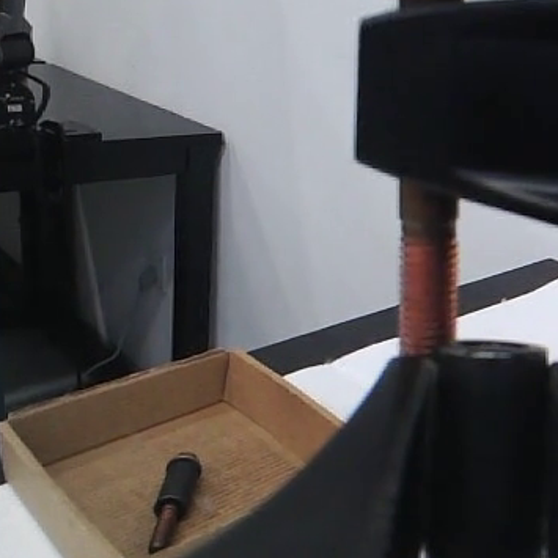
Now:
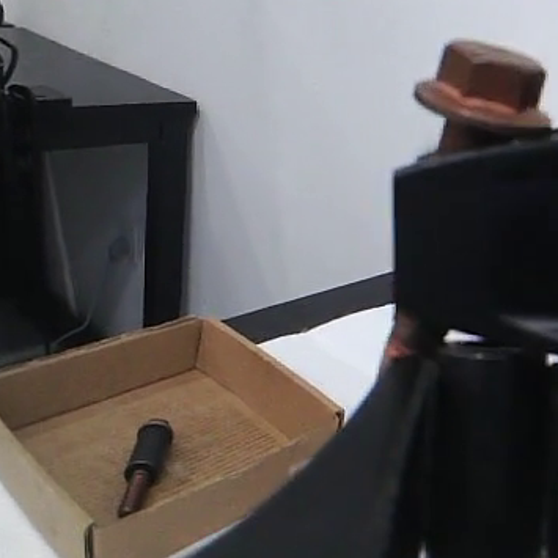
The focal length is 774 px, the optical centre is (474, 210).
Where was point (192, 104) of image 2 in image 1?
[218, 135]
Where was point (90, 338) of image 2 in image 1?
[120, 372]
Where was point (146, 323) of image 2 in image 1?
[175, 355]
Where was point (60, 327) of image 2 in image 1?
[91, 358]
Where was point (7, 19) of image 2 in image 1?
[38, 56]
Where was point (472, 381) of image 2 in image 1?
moved
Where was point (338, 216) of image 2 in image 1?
[362, 243]
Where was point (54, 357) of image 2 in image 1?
[85, 392]
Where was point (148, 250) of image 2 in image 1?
[176, 281]
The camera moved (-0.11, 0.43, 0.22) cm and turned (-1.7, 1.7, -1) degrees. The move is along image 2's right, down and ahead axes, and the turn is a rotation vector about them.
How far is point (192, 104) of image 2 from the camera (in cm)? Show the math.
Same point in image 1: (218, 135)
Lens distortion: small
With the camera's turn undone = (218, 135) rotated by (1.7, -1.7, 1) degrees = (193, 106)
Shift in y = 106 − 104 = 2 px, too small to triangulate
Estimated depth ≈ 140.3 cm
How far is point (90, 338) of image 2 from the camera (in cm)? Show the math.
Same point in image 1: (120, 372)
Lens distortion: small
With the camera's turn undone = (120, 372) rotated by (1.7, -1.7, 1) degrees = (91, 344)
Shift in y = 344 − 338 = 6 px, too small to triangulate
Estimated depth ≈ 183.0 cm
